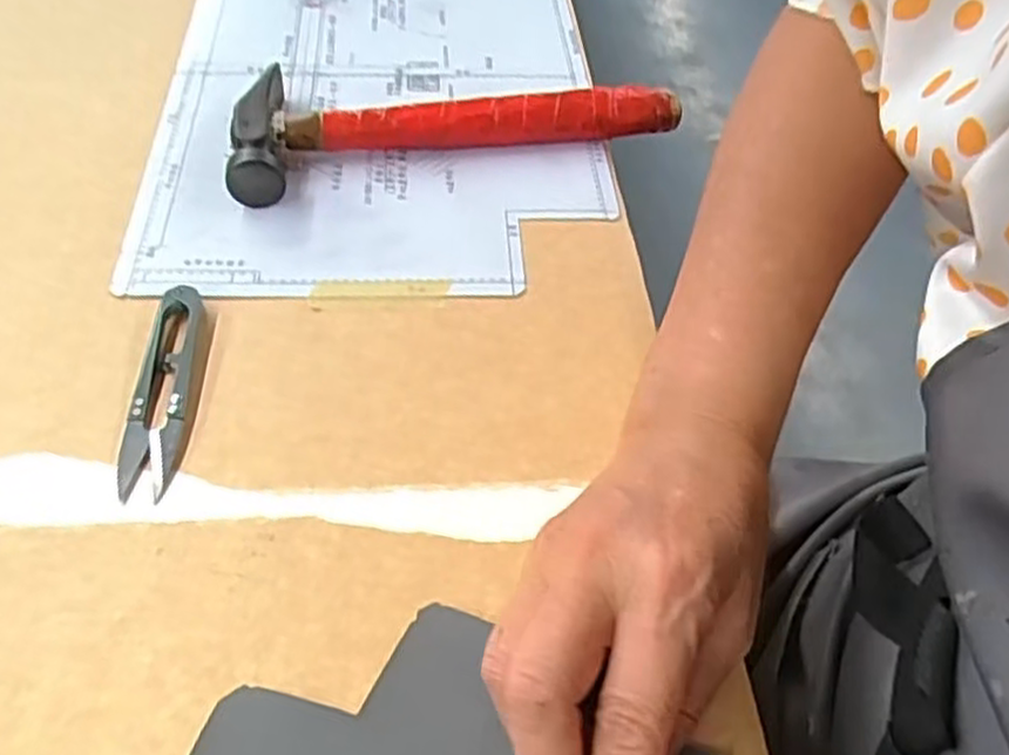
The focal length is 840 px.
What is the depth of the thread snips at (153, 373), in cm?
34.5
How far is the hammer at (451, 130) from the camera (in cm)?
47.0
